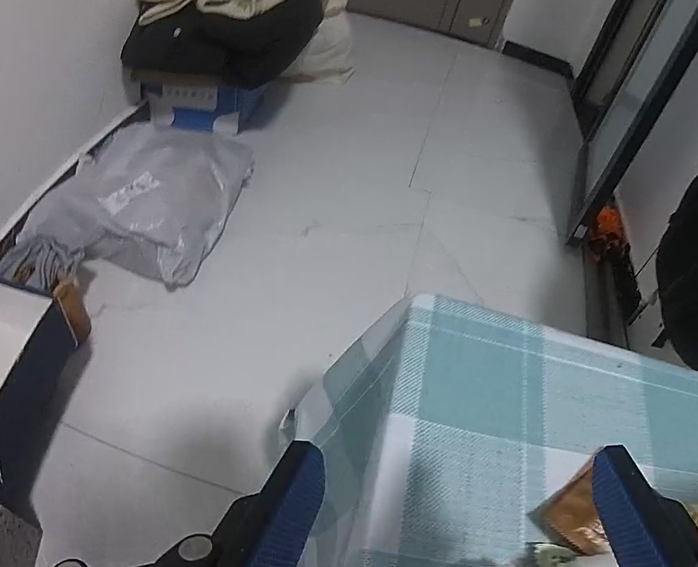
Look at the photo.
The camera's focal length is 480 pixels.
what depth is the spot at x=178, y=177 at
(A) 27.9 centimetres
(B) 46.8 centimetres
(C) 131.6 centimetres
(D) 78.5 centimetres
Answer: D
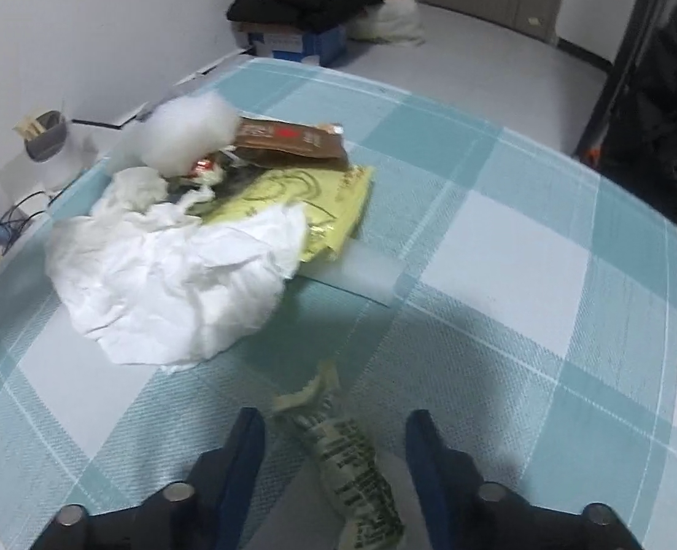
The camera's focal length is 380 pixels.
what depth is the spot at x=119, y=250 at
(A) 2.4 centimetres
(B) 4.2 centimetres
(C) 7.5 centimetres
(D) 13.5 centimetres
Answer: D
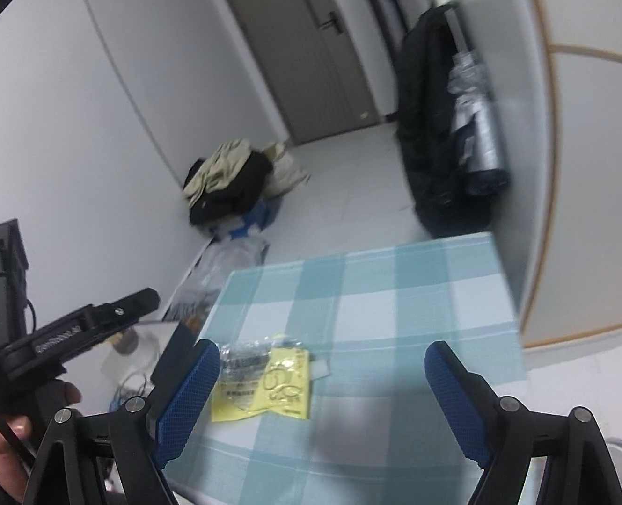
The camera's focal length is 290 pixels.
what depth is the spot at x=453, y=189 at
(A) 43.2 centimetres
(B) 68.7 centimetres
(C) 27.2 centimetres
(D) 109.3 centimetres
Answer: A
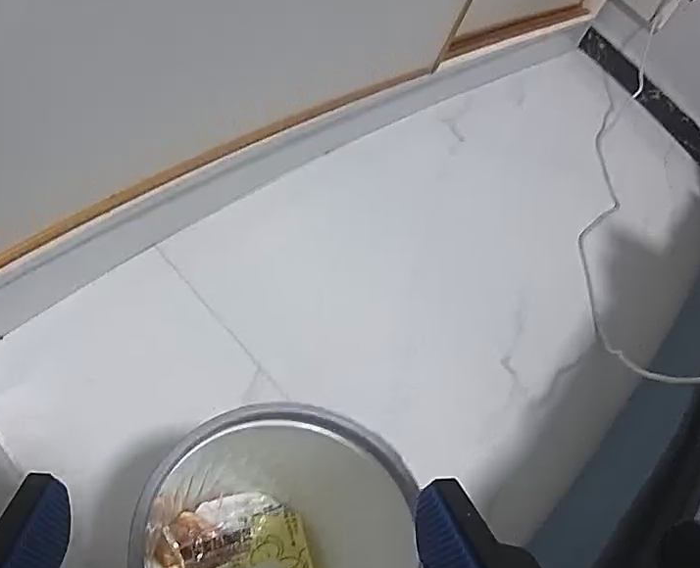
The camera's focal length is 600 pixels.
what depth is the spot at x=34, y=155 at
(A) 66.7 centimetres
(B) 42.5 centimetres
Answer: B
